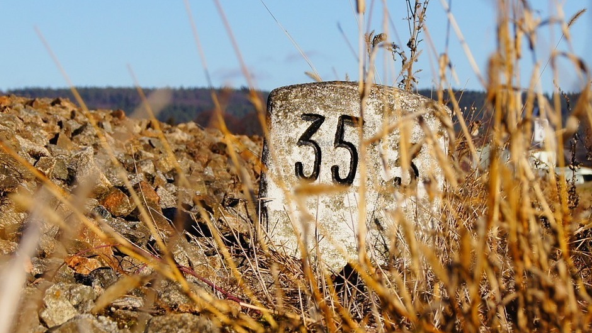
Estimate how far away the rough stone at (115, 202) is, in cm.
444.1
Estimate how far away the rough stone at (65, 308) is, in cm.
298.6
